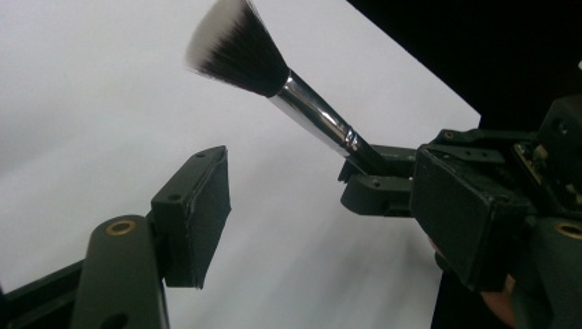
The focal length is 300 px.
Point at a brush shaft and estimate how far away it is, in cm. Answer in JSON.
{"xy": [298, 99], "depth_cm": 11.1}
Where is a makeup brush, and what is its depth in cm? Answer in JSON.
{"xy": [234, 55], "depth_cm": 9.5}
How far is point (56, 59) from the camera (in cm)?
21.1
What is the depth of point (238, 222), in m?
0.210
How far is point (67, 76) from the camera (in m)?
0.209
